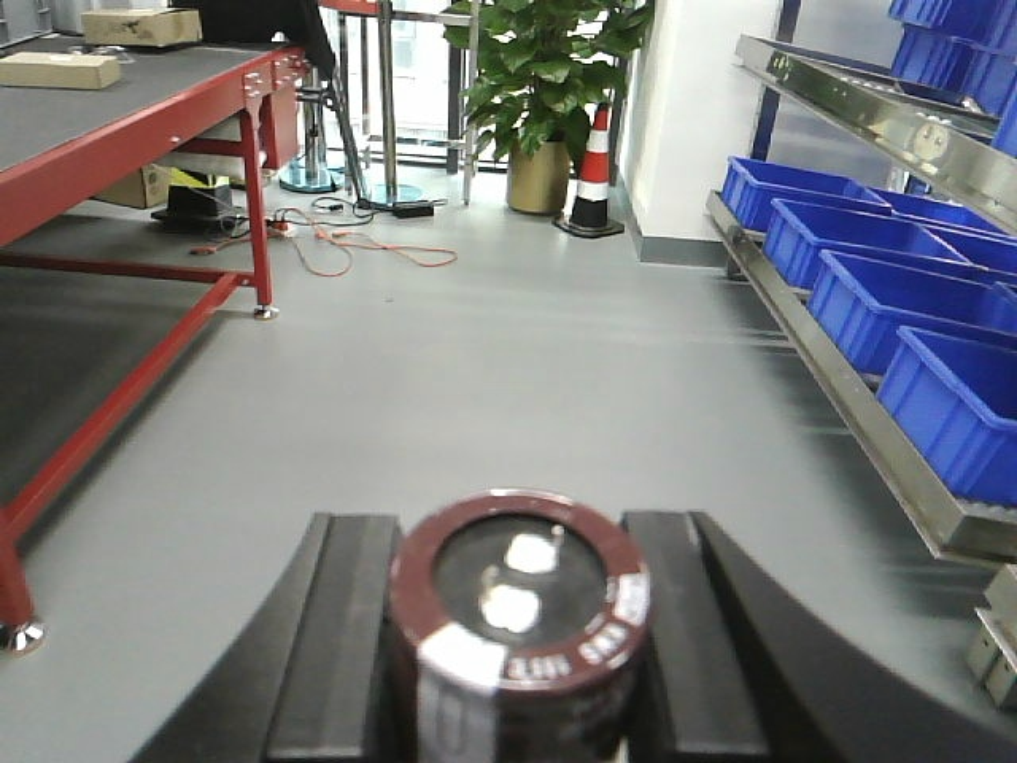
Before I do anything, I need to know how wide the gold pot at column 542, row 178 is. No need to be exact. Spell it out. twenty-five centimetres
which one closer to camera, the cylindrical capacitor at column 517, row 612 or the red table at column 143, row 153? the cylindrical capacitor
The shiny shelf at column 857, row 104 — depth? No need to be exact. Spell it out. one hundred seventy-nine centimetres
